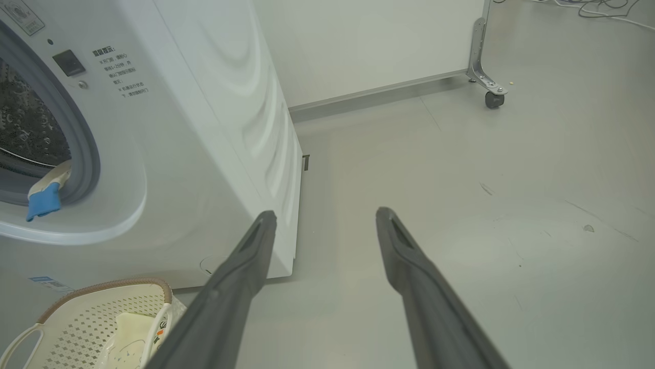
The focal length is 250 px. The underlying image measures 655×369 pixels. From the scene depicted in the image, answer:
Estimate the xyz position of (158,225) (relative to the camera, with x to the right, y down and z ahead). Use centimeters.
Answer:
(-25.8, 6.2, 38.4)

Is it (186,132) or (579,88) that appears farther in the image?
(579,88)

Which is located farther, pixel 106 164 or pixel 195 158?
pixel 106 164

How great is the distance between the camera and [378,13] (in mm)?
733

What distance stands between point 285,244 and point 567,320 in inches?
19.03

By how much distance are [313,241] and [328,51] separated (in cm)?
59.6

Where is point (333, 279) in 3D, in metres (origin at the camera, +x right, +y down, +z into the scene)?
(0.016, 0.190, 0.512)

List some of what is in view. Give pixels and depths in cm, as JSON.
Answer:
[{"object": "white partition", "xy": [369, 41], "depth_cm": 78.8}, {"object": "grey floor", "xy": [460, 168], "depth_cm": 65.1}]

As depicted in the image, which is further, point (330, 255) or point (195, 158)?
point (330, 255)

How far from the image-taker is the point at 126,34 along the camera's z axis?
0.676 ft

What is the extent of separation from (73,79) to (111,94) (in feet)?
0.174

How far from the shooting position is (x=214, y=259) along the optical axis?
1.500 ft

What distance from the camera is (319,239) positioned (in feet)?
1.927

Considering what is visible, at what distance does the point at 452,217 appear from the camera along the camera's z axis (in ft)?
1.828

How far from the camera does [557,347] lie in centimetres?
35.7

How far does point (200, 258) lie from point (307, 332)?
0.768 ft

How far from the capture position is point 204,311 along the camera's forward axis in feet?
0.201

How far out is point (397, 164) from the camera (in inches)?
28.02
